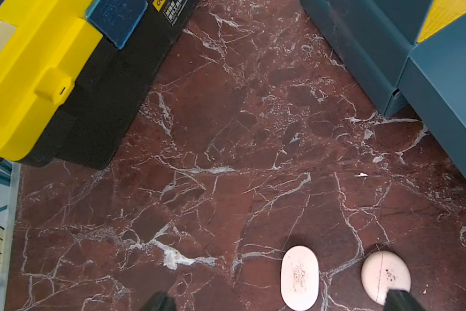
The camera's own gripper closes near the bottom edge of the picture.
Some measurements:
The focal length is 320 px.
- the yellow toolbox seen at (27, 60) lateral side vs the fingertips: left
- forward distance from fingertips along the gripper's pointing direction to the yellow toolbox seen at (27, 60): 0.223 m
